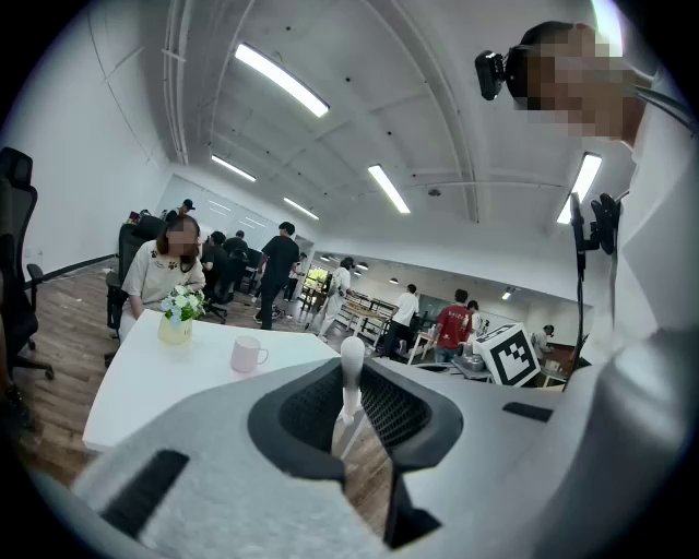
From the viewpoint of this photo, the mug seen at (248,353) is 0.42 m away.
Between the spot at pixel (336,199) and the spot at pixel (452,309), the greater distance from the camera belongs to the spot at pixel (336,199).
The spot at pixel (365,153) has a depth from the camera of 2.88 m.
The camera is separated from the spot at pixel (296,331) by 2.96 m.
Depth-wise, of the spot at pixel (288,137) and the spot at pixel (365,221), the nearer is the spot at pixel (288,137).
